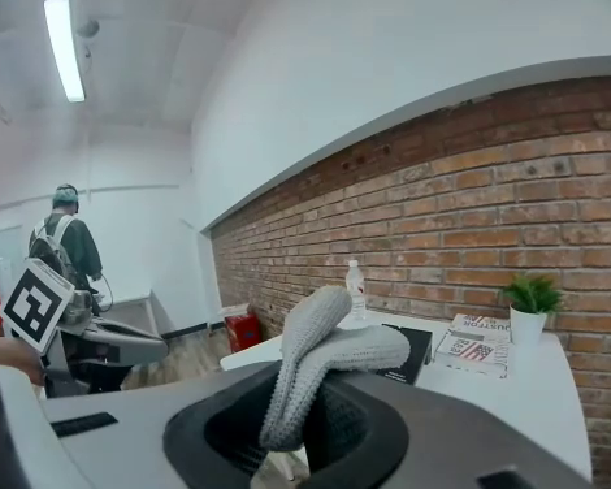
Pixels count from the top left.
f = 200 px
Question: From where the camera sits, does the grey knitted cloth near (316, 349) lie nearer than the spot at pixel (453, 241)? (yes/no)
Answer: yes

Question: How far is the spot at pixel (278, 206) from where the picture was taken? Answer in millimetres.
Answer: I'd say 1249 millimetres.

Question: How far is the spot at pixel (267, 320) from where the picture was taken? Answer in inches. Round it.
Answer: Maybe 60 inches.

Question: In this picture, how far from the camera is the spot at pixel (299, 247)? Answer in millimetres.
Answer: It's roughly 1129 millimetres from the lens.

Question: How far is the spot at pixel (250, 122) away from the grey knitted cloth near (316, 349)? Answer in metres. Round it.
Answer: approx 1.42 metres

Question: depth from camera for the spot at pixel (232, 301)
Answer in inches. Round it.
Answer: 85 inches.

